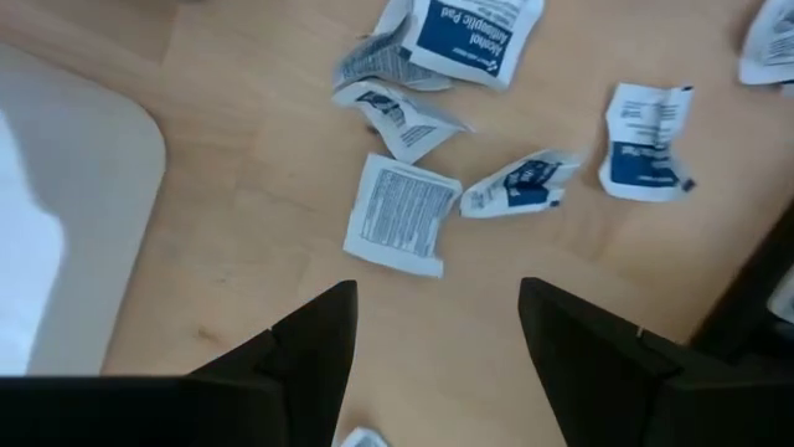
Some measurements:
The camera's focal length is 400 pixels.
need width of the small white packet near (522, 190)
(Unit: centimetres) approximately 2.3 centimeters
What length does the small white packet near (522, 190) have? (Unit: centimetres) approximately 5.3 centimeters
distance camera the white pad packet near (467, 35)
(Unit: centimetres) approximately 15.6 centimeters
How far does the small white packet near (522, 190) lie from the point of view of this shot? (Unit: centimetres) approximately 17.8 centimeters
